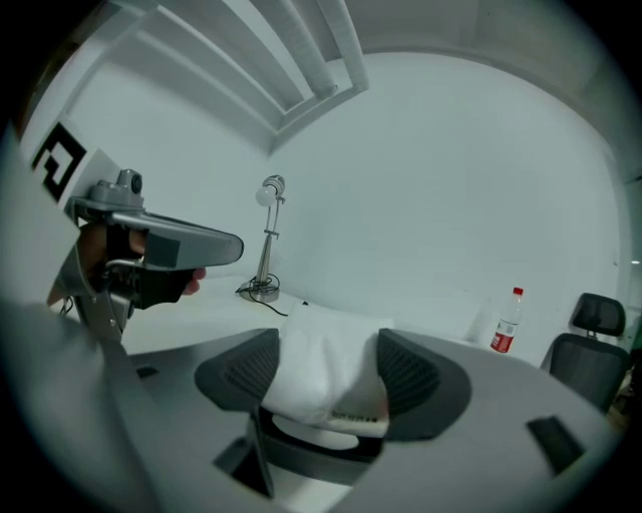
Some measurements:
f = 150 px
Give the depth of the tissue pack at (x=327, y=372) relative to the camera. I need it in cm. Roughly is fine. Number only.
=> 8
Give the depth of the surface at (x=379, y=297) relative to the camera. I need it in cm. Roughly is fine. Number only.
=> 51
Give the depth of the surface at (x=233, y=287) relative to the camera. I need it in cm. Roughly is fine. Number only.
=> 57
Give the depth of the surface at (x=318, y=381) relative to the camera. I need it in cm. Roughly is fine. Number only.
=> 7
Give the depth of the surface at (x=449, y=262) relative to the camera. I need it in cm. Roughly is fine. Number only.
=> 42
Give the depth of the surface at (x=453, y=216) relative to the camera. I need it in cm. Roughly is fine. Number only.
=> 41
What's the 3D distance the surface at (x=453, y=216) to the tissue pack at (x=327, y=372)? I need it in cm. Roughly is fine. Number only.
=> 59
The surface at (x=319, y=144) vs the surface at (x=393, y=217), which is nearer the lens?
=> surface at (x=393, y=217)
